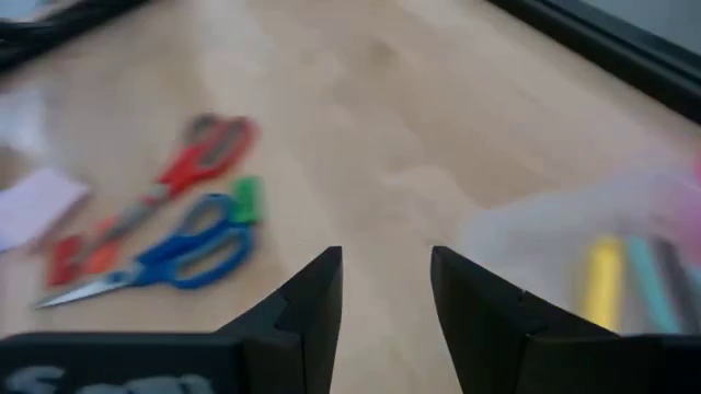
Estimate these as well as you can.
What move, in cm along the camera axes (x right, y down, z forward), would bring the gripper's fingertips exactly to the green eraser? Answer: (-9.9, -2.6, 18.8)
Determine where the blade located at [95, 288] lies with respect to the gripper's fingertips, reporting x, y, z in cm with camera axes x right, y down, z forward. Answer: (-21.7, 5.4, 17.3)
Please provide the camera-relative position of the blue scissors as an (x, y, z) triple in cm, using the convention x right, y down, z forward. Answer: (-15.0, 5.3, 27.4)
